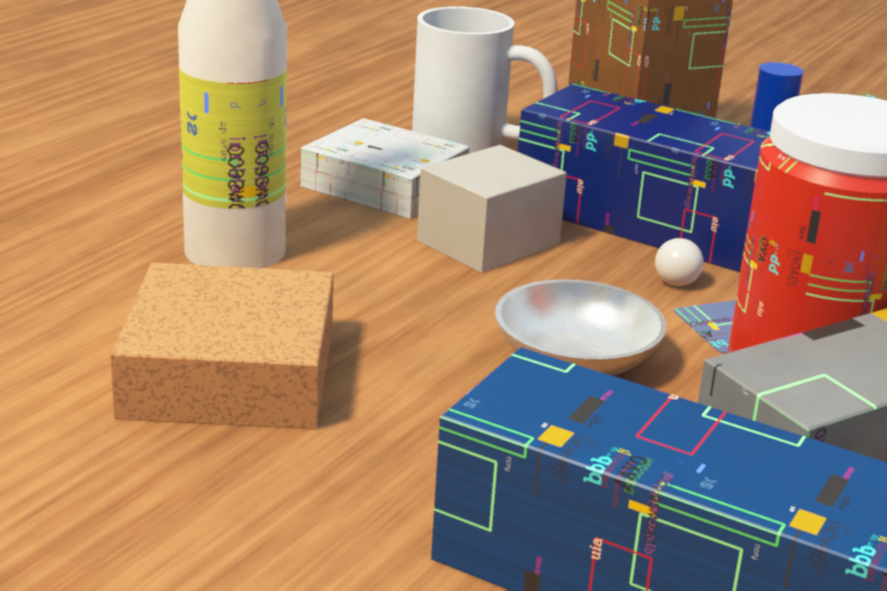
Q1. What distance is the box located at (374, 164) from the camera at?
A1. 0.926 meters

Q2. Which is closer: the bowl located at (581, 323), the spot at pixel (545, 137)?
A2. the bowl located at (581, 323)

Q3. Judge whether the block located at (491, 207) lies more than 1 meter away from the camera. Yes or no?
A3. no

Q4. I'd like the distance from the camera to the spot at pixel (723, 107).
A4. 1.156 meters

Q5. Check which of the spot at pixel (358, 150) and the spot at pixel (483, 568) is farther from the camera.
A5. the spot at pixel (358, 150)

